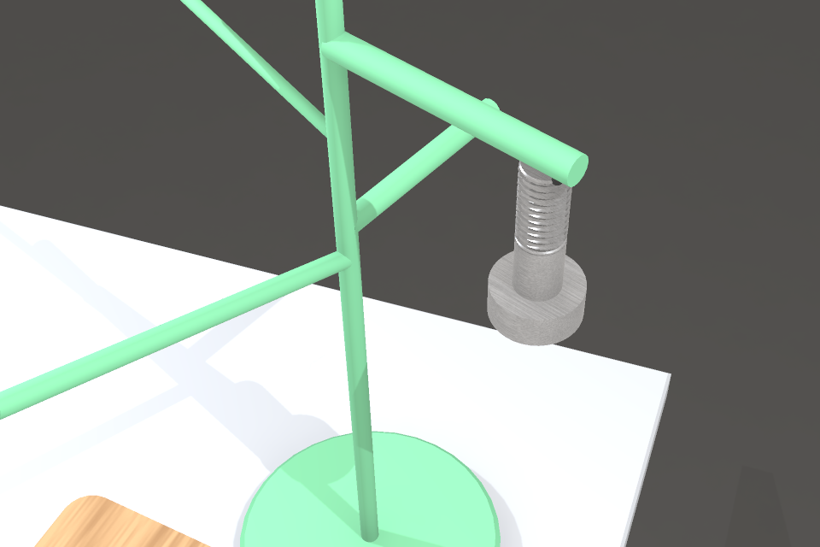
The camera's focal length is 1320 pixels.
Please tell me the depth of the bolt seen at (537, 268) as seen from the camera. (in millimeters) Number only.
489
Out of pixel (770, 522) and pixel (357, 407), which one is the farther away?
pixel (770, 522)
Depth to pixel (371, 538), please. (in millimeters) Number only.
750
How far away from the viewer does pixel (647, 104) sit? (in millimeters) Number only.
2163
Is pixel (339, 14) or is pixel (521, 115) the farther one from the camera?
pixel (521, 115)
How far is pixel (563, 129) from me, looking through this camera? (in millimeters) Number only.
2125
